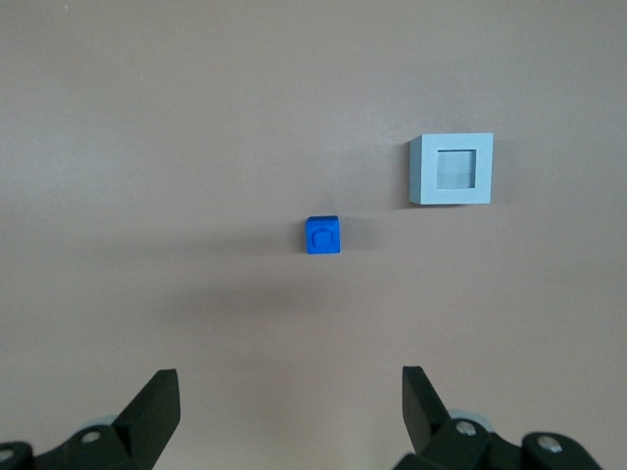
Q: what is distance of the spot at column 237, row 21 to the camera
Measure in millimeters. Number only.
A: 546
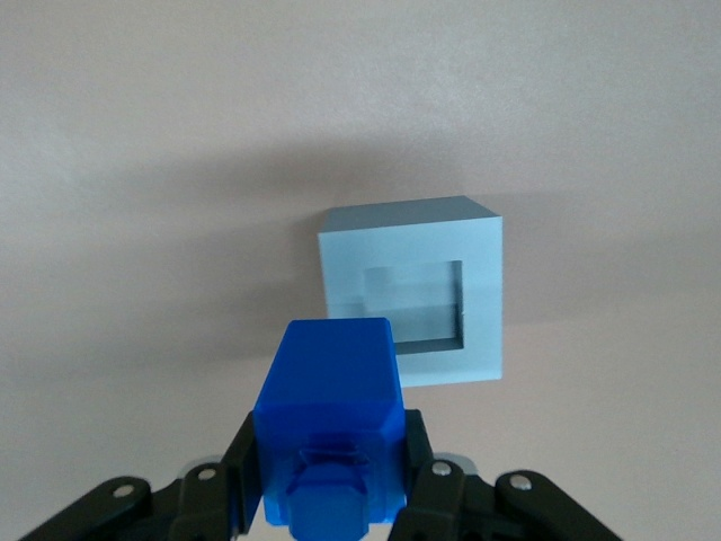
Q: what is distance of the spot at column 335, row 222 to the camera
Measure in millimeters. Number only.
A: 235
